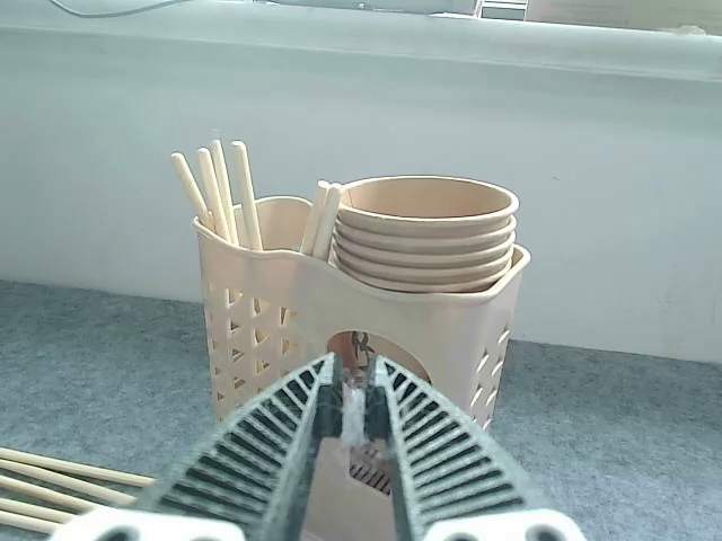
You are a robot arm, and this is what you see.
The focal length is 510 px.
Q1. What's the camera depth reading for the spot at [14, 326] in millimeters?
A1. 451 mm

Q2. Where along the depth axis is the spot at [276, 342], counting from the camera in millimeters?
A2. 230 mm

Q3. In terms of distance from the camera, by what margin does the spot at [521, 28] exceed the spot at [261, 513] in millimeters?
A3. 292 mm

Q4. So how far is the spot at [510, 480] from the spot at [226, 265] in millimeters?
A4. 172 mm

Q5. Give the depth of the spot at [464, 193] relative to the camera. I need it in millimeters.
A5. 230 mm

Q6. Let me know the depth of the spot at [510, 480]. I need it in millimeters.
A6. 88 mm

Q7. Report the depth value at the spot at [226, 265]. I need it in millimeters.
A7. 230 mm

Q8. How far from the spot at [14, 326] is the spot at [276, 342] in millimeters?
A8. 353 mm

